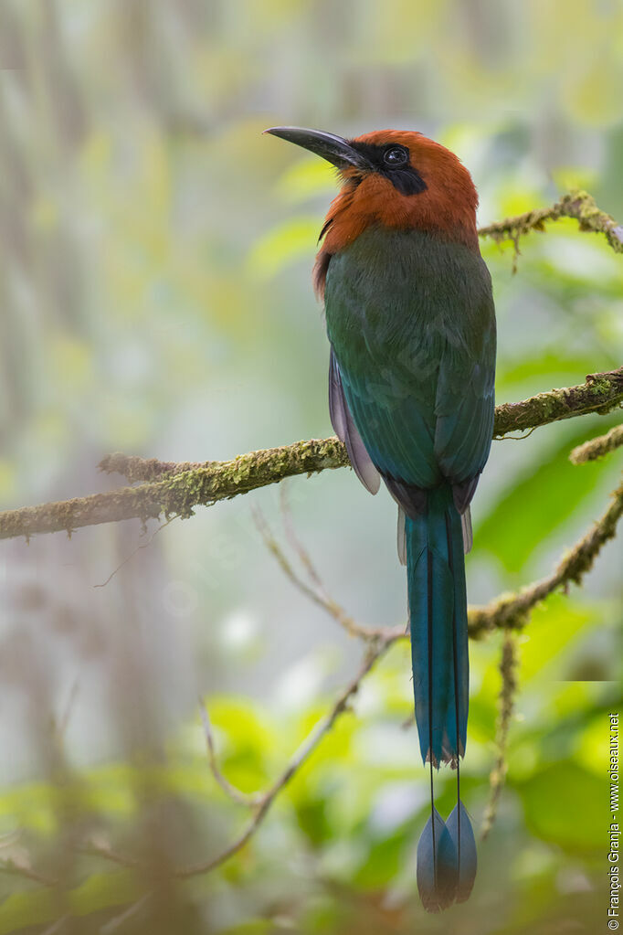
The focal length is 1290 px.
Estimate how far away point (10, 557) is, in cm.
80.1
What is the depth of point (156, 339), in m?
0.905
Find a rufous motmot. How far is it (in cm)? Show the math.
Pixel: (417, 412)
Edges: (389, 132), (457, 900)
Span in pixels = √((457 - 389)² + (900 - 132)²) = 771 px
Real span ≈ 39.0 cm
Distance from the camera = focal length · real span / span in pixels = 1290 · 39.0 / 771 = 65.3 cm
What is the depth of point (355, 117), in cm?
92.2
